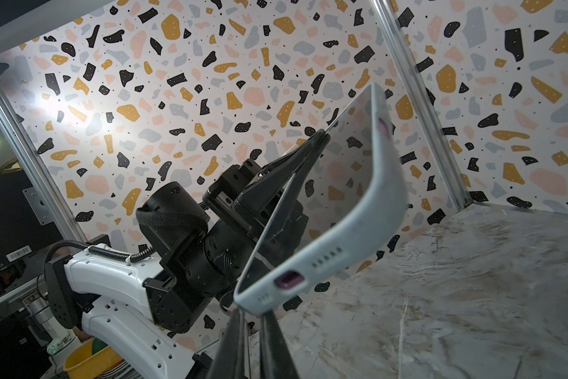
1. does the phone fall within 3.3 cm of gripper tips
Nope.
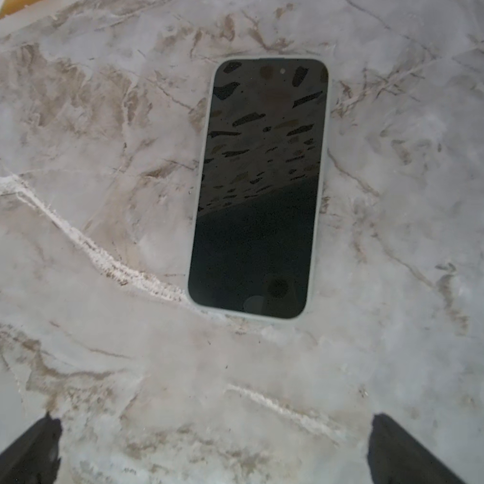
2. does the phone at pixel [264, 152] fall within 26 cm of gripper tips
Yep.
